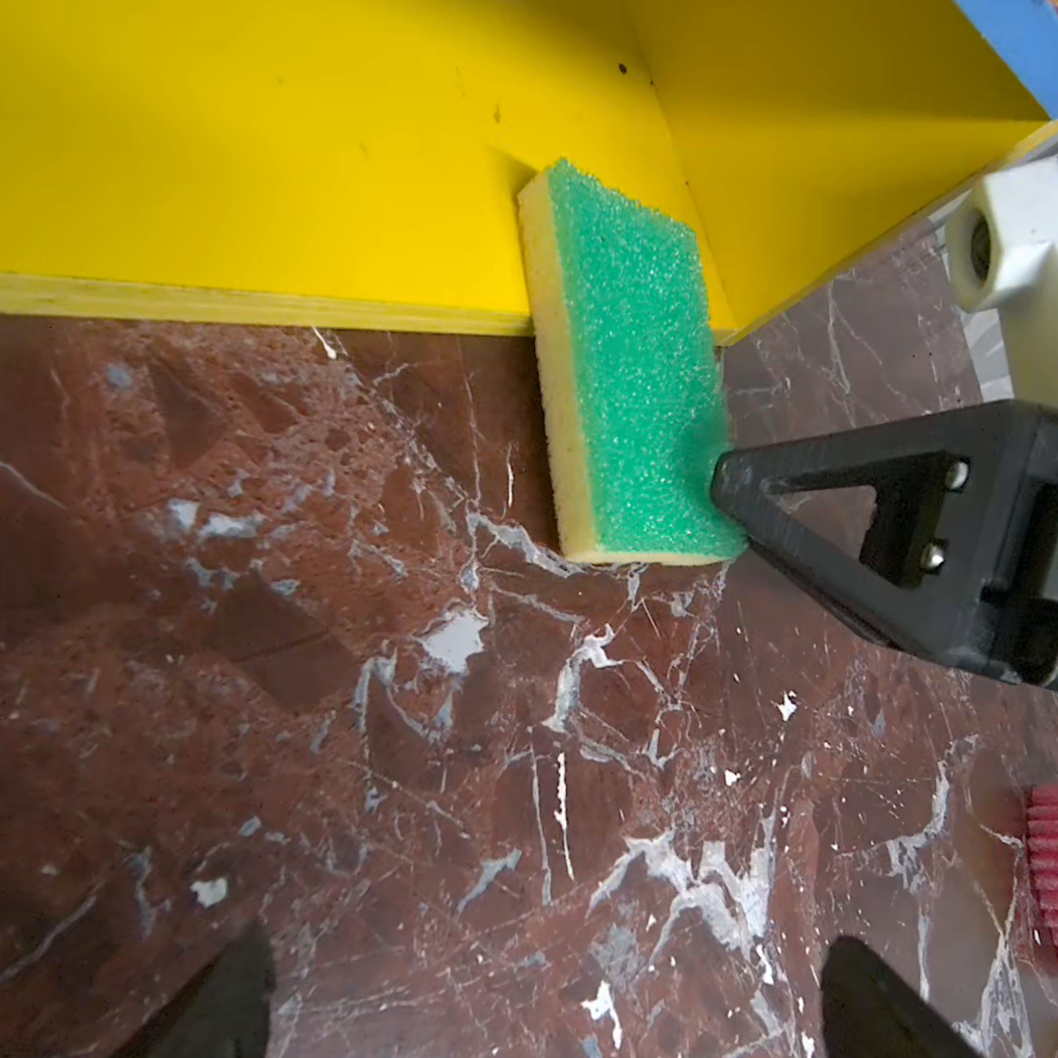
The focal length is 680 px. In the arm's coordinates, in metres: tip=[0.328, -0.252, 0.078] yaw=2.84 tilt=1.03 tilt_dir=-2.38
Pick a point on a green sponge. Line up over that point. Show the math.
Green sponge: at (626, 376)
Going straight down, the gripper lands at: (329, 948)
Error right in the picture ≈ 0.065 m
Error up in the picture ≈ 0.149 m
Picture right, in the arm's axes = (cos(yaw), sin(yaw)) = (cos(2.84), sin(2.84)) = (-0.955, 0.297)
Picture up, in the arm's axes = (-sin(yaw), cos(yaw)) = (-0.297, -0.955)
Move = error right * picture right + error up * picture up = 0.065 * (-0.955, 0.297) + 0.149 * (-0.297, -0.955) = (-0.106, -0.123) m
Target = tip + move = (0.328, -0.252) + (-0.106, -0.123) = (0.222, -0.375) m
Length of the move = sqrt((-0.106)^2 + (-0.123)^2) = 0.162 m
Lined up before the move (within 0.02 m)? 0.162 >= 0.02, so no
